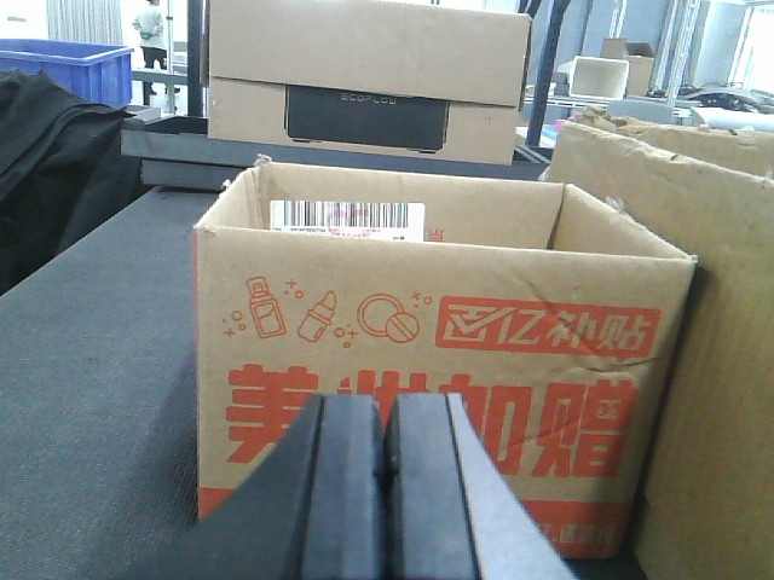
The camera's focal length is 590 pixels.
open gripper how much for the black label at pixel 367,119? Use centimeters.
7.3 centimeters
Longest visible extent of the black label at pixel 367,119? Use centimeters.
24.4 centimeters
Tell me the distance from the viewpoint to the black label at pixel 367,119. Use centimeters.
90.7 centimeters
